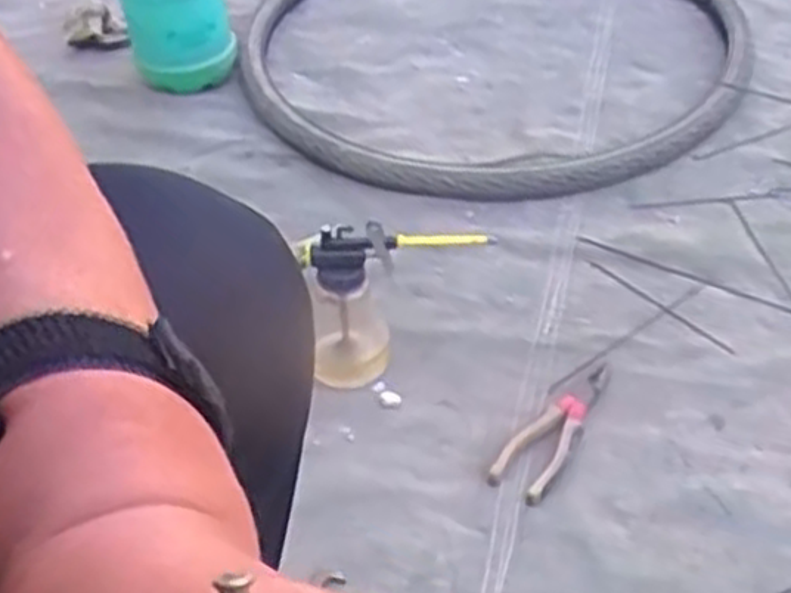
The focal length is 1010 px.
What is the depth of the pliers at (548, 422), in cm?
87.5
